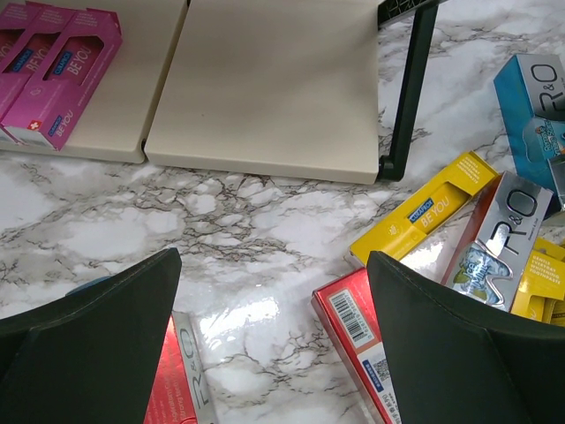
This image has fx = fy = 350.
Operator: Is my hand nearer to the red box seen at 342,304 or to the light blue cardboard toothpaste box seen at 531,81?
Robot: the red box
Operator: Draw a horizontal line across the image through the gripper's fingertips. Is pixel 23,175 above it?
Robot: yes
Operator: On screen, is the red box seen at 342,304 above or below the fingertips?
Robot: below
